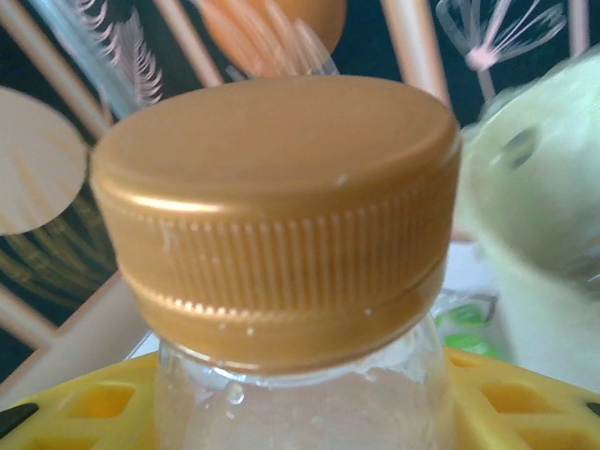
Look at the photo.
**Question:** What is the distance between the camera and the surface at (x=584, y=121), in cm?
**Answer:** The camera is 27.7 cm from the surface at (x=584, y=121).

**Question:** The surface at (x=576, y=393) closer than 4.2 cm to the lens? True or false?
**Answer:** False.

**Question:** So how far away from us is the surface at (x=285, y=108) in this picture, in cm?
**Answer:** Looks like 7.5 cm.

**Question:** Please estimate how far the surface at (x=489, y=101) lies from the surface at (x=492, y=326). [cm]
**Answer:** Best guess: 26.3 cm.

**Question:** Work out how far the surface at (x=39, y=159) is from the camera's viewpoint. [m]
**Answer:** About 0.677 m from the camera.

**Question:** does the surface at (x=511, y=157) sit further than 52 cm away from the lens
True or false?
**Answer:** False.

